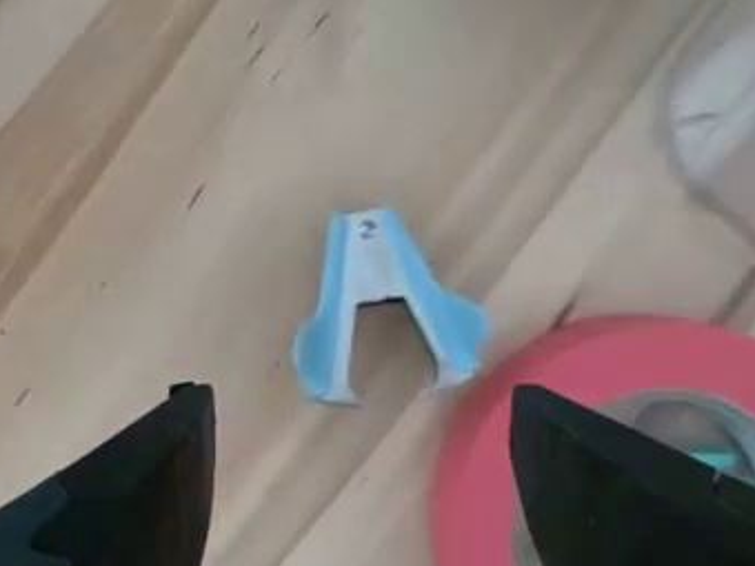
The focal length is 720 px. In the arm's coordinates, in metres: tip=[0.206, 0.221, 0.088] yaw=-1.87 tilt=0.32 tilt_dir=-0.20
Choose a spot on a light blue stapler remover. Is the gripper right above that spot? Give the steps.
Light blue stapler remover: pixel (369, 263)
Going straight down, the gripper lands at: (354, 364)
Offset right in the picture ≈ 0.004 m
Offset up in the picture ≈ 0.026 m
Picture right, in the arm's axes = (cos(yaw), sin(yaw)) = (cos(-1.87), sin(-1.87)) = (-0.295, -0.956)
Picture up, in the arm's axes = (-sin(yaw), cos(yaw)) = (0.956, -0.295)
Move = offset right · picture right + offset up · picture up = 0.004 · (-0.295, -0.956) + 0.026 · (0.956, -0.295) = (0.024, -0.011) m
New position = tip + move = (0.206, 0.221) + (0.024, -0.011) = (0.230, 0.210) m
Distance to move = √(0.024² + (-0.011)²) = 0.026 m
Lined up (within 0.02 m)? 0.026 ≥ 0.02, so no
